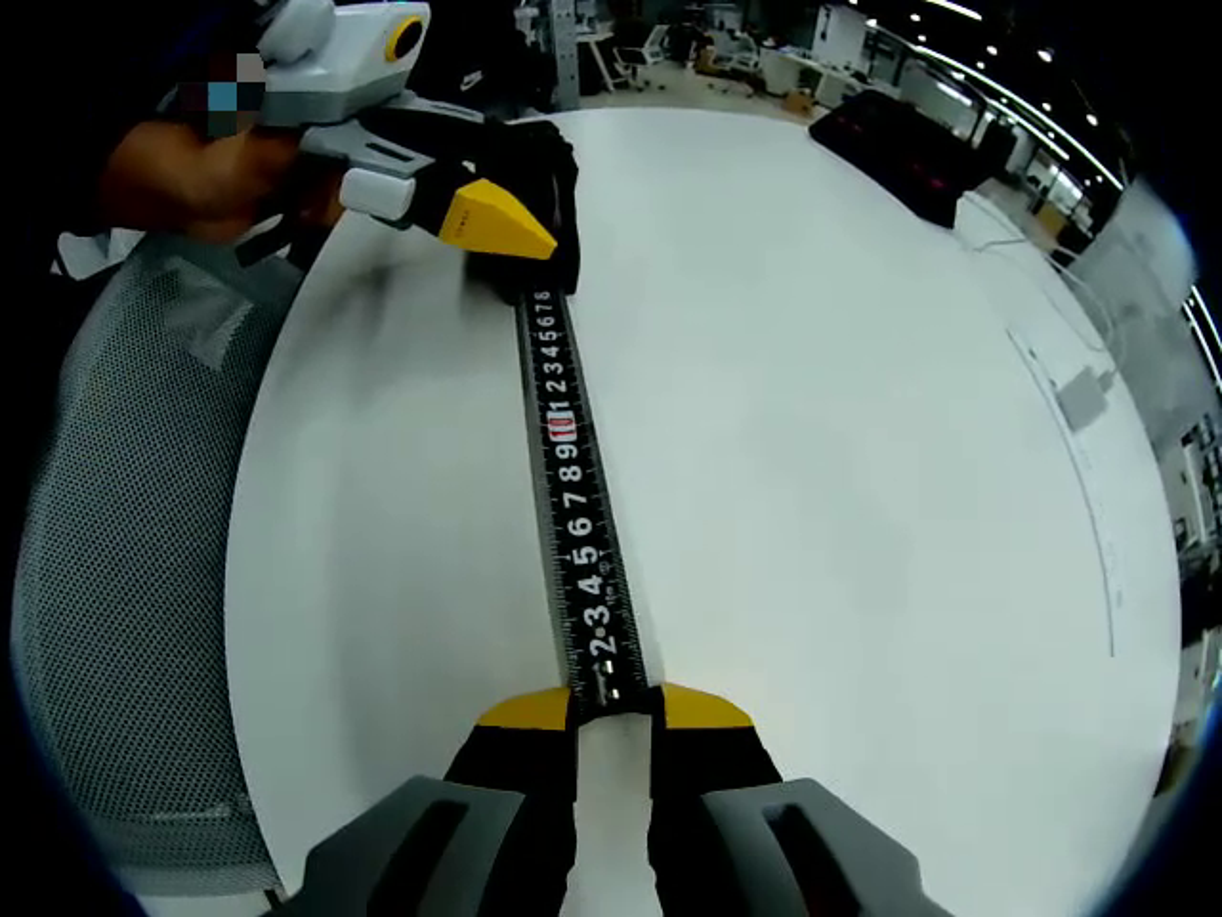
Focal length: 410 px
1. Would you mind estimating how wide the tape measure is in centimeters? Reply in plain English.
It's about 2.3 centimeters across.
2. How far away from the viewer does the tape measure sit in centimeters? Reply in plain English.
Approximately 12.0 centimeters.
